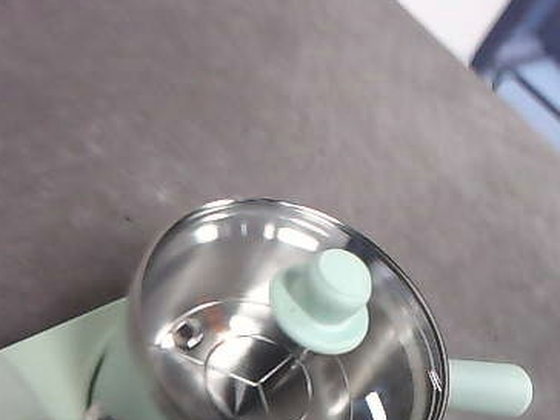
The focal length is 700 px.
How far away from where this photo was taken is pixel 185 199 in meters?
0.559

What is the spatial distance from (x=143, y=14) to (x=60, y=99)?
16.9 cm

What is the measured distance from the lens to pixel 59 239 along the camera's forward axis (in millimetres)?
488

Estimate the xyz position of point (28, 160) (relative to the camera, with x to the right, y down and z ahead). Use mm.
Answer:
(-178, -34, 525)

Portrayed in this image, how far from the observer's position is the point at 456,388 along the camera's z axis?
0.378 meters

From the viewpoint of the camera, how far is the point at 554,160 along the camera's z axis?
2.849ft

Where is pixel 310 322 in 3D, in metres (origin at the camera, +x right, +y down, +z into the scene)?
(0.013, 0.049, 0.300)

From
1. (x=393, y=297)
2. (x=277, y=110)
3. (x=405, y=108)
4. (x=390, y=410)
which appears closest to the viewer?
(x=390, y=410)

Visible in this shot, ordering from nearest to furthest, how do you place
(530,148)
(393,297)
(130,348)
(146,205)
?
1. (130,348)
2. (393,297)
3. (146,205)
4. (530,148)

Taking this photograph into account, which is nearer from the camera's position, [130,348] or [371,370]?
[130,348]

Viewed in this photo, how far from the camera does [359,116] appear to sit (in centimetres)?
74.9

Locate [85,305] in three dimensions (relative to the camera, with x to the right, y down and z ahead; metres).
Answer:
(-0.124, 0.062, 0.459)

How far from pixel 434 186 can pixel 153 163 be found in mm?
295

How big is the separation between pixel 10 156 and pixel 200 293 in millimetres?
252

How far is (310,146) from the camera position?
0.672 meters

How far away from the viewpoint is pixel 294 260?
1.230ft

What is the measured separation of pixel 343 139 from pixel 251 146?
0.114m

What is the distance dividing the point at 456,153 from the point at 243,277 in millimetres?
484

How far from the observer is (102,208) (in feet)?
1.709

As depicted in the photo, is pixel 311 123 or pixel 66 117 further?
pixel 311 123

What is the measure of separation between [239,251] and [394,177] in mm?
361

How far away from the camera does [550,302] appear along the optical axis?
0.658 m

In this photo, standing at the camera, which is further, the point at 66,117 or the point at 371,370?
the point at 66,117
